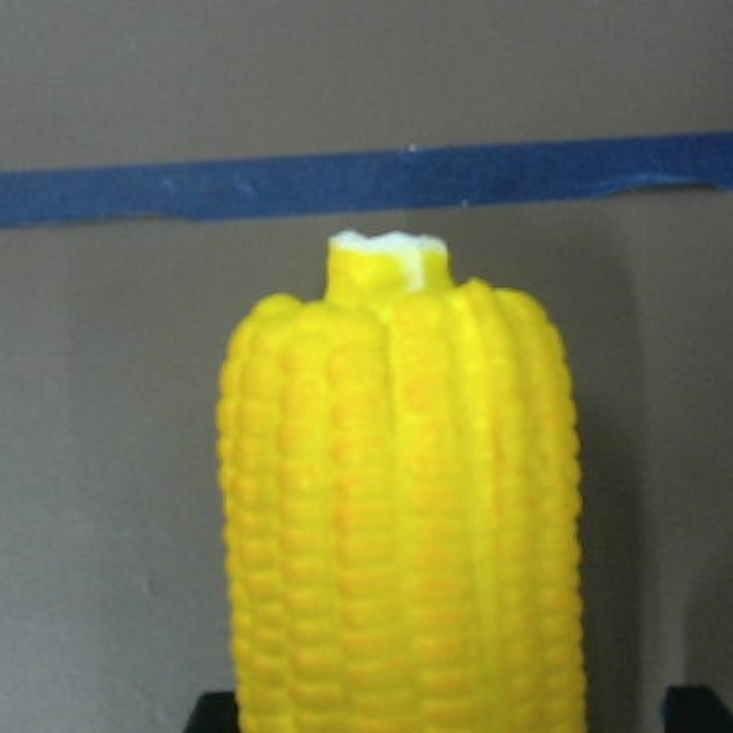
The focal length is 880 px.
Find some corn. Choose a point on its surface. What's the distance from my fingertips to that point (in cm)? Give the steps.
Where the fingertips would meet: at (452, 726), depth ≈ 16.0 cm
Corn: at (402, 556), depth ≈ 11.0 cm
Ahead = object depth − fingertip depth = 11.0 − 16.0 = -5.0 cm
Right of the fingertips ≈ -1.0 cm
Down from the fingertips ≈ -3.9 cm
Total distance = √(ahead² + right² + down²) = √((-5.0)² + (-1.0)² + (-3.9)²) = 6.4 cm
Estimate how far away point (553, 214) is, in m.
0.150
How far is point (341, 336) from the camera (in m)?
0.111
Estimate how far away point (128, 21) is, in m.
0.144
